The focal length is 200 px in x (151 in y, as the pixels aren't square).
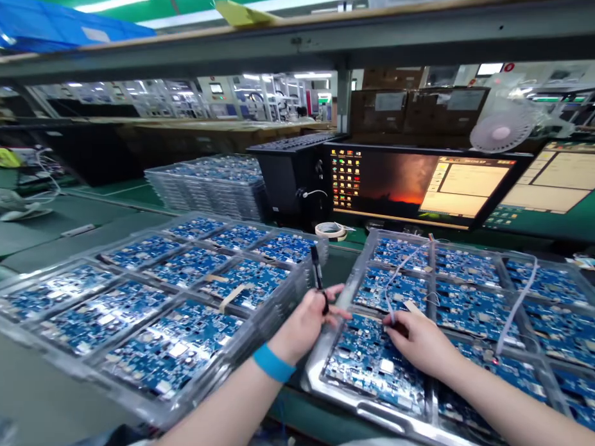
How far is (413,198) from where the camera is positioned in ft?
1.671

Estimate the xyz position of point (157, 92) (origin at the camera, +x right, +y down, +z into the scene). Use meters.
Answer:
(-2.834, -3.605, 4.915)

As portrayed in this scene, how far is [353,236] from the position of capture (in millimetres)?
678

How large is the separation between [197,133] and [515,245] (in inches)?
65.63

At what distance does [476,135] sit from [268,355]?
1.933ft

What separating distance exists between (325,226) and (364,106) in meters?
0.641

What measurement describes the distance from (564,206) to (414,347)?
564 millimetres

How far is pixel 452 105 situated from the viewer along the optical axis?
1.995 feet

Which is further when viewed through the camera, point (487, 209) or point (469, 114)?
point (469, 114)

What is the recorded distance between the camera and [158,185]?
0.913 metres

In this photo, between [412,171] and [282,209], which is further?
[282,209]

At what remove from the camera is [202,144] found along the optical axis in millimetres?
1295

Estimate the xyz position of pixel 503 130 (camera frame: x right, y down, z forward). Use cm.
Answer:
(38.3, -23.0, 30.8)

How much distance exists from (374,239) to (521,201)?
0.385 meters

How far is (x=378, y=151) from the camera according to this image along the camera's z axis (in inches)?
18.23

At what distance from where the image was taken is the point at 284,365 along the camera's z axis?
25.4 centimetres

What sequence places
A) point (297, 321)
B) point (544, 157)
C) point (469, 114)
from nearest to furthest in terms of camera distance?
point (297, 321) < point (544, 157) < point (469, 114)

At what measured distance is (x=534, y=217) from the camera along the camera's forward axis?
1.376 feet

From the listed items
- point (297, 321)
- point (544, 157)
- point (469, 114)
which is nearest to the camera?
point (297, 321)

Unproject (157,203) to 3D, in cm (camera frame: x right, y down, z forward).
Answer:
(-62.1, -11.8, 108.8)

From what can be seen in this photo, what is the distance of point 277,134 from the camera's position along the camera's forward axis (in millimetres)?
1142

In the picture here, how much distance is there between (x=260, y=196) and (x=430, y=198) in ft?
1.765

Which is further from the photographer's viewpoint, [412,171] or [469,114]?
[469,114]
